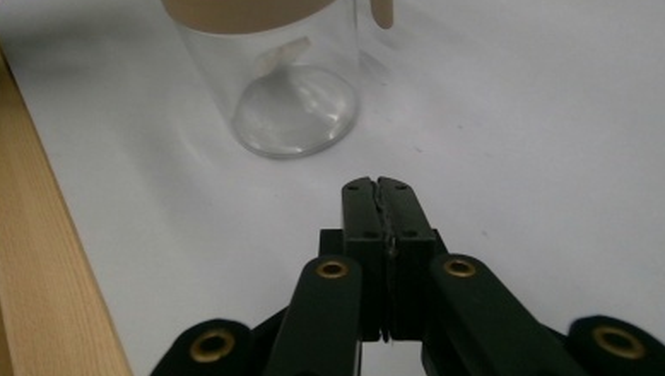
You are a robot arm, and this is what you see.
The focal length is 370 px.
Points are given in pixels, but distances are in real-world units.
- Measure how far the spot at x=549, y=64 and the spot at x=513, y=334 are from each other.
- About 215 mm.
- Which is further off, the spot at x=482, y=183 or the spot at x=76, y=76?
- The spot at x=76, y=76.
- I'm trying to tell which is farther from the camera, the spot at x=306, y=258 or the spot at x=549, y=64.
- The spot at x=549, y=64.
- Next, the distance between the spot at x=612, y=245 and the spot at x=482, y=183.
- About 59 mm.
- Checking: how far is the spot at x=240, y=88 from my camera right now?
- About 161 mm.
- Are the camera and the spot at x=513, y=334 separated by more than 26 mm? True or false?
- True.
